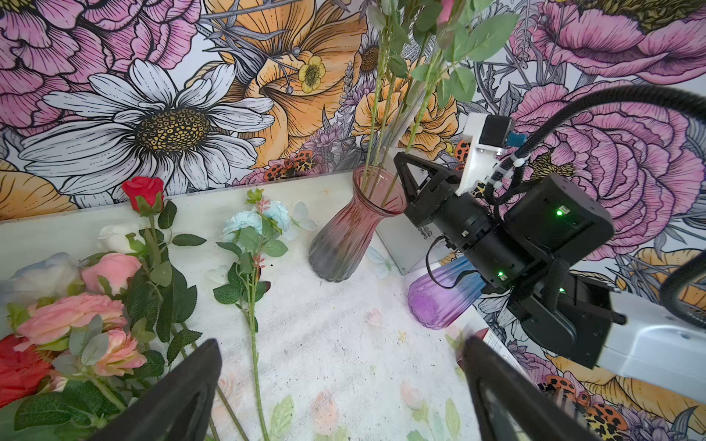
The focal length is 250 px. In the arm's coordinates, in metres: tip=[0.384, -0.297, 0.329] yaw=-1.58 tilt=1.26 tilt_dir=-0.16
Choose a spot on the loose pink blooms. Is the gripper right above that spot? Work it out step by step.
Loose pink blooms: pixel (72, 316)
Where the gripper would land: (237, 430)
Offset right in the picture: about -0.186 m
Offset up in the picture: about 0.069 m
Picture right, in the arm's axes = (cos(yaw), sin(yaw)) = (cos(-1.58), sin(-1.58)) = (-0.009, -1.000)
Picture up, in the arm's axes = (-sin(yaw), cos(yaw)) = (1.000, -0.009)
Move = offset right * picture right + offset up * picture up = -0.186 * (-0.009, -1.000) + 0.069 * (1.000, -0.009) = (0.071, 0.185) m
Target = tip + move = (0.384, -0.297) + (0.071, 0.185) = (0.455, -0.112) m
Length of the move = sqrt(0.071^2 + 0.185^2) = 0.198 m
Lined up (within 0.02 m)? 0.198 >= 0.02, so no
